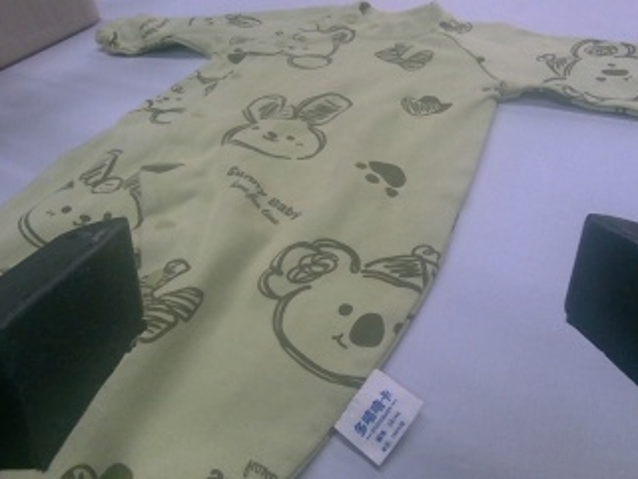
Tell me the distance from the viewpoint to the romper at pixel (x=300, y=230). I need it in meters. 0.214 m.
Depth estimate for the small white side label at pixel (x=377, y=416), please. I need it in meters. 0.147 m.
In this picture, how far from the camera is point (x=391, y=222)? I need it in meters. 0.212 m.
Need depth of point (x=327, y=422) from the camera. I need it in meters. 0.148 m.
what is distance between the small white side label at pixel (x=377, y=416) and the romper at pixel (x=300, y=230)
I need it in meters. 0.097 m.
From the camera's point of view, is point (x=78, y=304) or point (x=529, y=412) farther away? Point (x=529, y=412).
